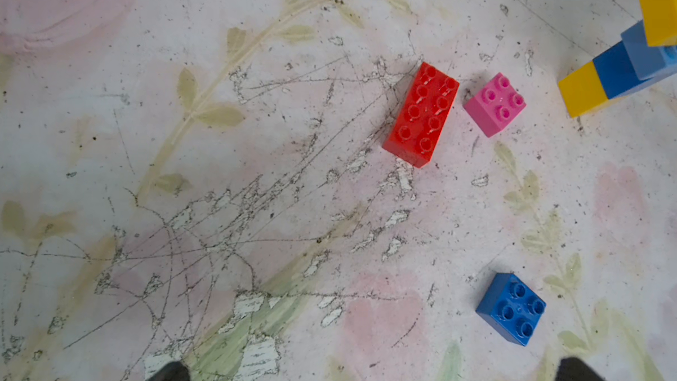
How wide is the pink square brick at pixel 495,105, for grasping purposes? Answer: 37mm.
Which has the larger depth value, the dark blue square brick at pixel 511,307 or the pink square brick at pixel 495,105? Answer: The pink square brick.
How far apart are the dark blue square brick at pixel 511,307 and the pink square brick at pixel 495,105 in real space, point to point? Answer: 133mm.
